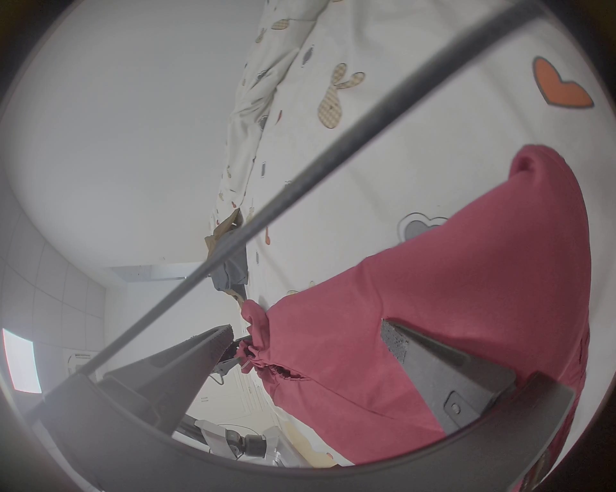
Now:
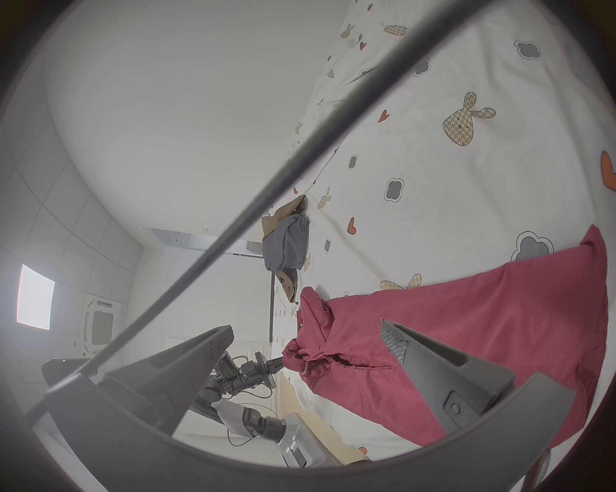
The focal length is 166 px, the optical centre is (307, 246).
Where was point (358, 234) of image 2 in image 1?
[272, 244]
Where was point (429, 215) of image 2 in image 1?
[312, 215]
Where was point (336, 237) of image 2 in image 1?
[259, 249]
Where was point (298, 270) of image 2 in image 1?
[245, 285]
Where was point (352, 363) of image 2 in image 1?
[290, 374]
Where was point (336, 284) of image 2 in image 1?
[269, 293]
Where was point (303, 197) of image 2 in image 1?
[238, 211]
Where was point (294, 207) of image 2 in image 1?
[232, 223]
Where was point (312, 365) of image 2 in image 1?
[265, 375]
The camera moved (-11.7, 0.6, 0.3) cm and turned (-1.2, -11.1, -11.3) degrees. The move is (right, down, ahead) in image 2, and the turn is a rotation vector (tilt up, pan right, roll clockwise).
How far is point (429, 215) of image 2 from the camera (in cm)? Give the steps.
In image 1: (312, 215)
Lens distortion: too large to triangulate
Depth by eye: about 19.8 cm
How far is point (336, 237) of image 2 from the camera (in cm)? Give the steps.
In image 1: (259, 249)
Lens distortion: small
Without the rotation = (259, 249) rotated by (1.2, 11.1, 11.3) degrees = (293, 239)
Shift in x = 293 - 336 = -43 px
Pixels from centre = 293 - 307 = -14 px
Depth = (focal length * move right - pixels from centre * move ahead) / shift = (166 * (-11.7) - (-14) * 0.3) / (-43) = (-1942.2 - (-4.2)) / (-43) = -1938 / (-43) = 45.1 cm
